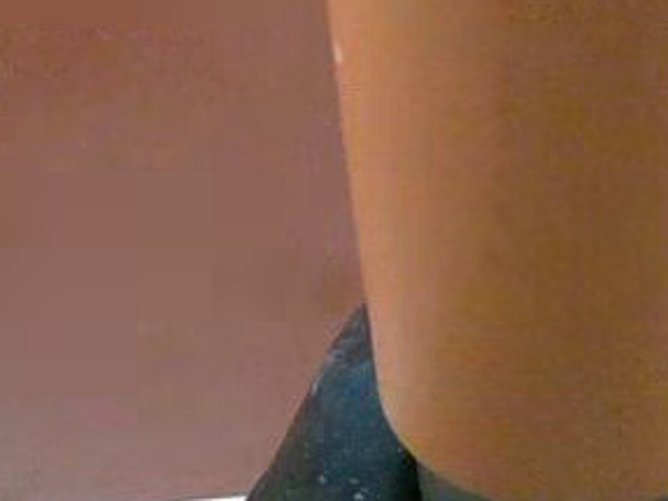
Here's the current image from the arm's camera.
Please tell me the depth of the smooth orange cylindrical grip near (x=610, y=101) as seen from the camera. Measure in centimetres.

5.1

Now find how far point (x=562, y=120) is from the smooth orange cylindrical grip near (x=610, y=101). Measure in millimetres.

3

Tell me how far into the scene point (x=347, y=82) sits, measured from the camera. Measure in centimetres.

6.2

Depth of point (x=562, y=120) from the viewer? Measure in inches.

2.1

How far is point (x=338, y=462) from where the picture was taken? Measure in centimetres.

6.6

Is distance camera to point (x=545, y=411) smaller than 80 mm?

yep

